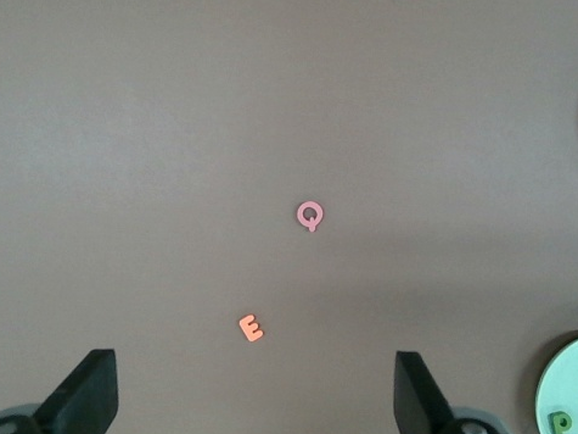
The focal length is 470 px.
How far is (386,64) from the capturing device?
0.613 metres

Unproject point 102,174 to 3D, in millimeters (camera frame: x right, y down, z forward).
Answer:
(-240, -54, 602)

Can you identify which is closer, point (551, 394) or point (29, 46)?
point (29, 46)

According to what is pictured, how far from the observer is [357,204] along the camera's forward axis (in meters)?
0.622

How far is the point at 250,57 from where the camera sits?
1.978 feet

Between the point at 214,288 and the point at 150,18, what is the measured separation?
357 mm

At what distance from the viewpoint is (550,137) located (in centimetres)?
63.0

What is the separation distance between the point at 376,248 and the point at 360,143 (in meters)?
0.139

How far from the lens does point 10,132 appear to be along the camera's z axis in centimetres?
59.3

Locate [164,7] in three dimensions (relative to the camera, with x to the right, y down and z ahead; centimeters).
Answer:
(-16.0, -26.9, 59.3)

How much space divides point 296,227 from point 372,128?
0.164m

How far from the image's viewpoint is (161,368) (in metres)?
0.622

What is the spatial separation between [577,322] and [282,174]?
44.9cm

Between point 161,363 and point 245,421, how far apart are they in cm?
13.4

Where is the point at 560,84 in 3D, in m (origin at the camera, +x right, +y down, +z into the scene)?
(0.365, -0.178, 0.627)

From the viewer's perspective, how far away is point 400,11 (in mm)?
610

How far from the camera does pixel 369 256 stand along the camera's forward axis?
2.056 feet

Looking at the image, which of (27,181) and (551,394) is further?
(551,394)

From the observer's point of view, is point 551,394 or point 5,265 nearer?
point 5,265

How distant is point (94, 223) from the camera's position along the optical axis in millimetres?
606

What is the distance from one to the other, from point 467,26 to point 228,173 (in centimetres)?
37.3
